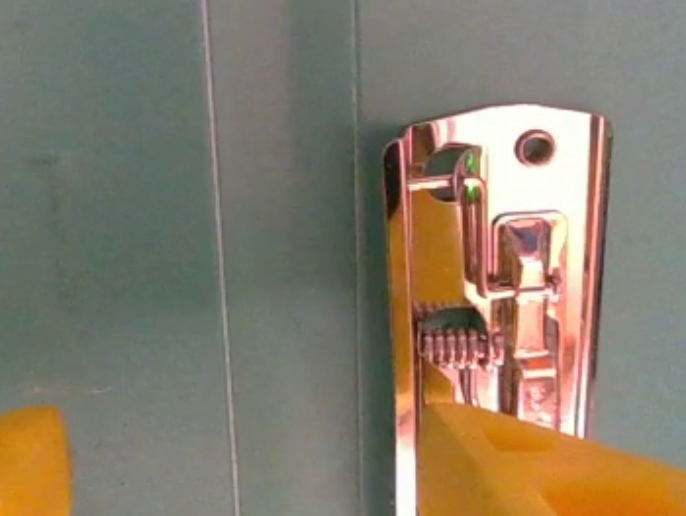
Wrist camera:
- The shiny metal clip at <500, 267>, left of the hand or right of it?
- right
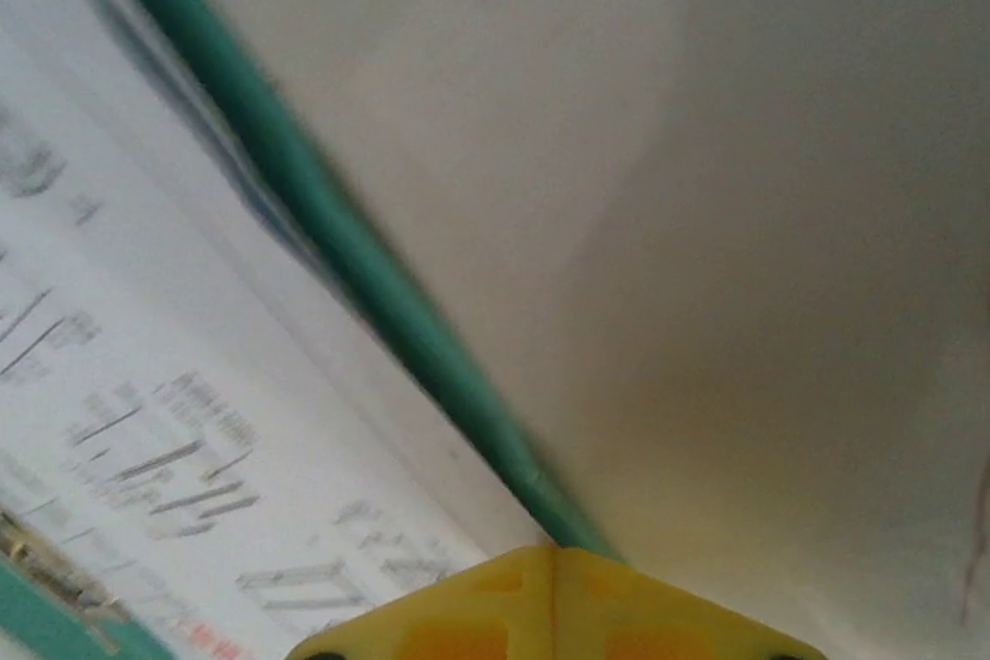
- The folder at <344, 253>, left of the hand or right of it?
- left
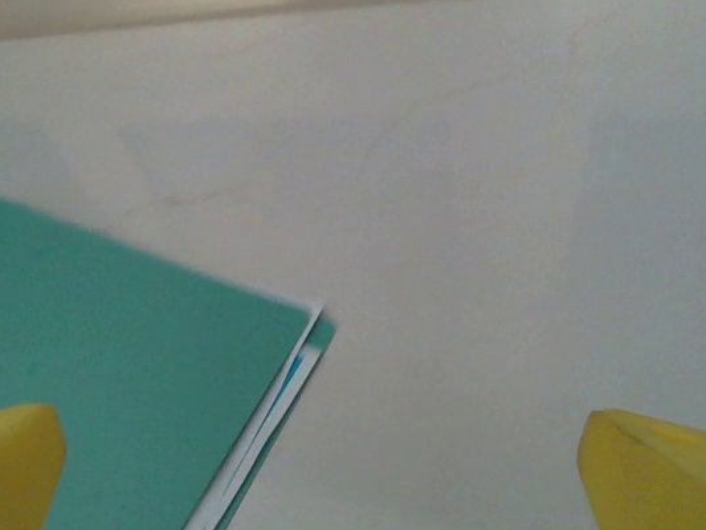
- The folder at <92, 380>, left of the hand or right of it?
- left
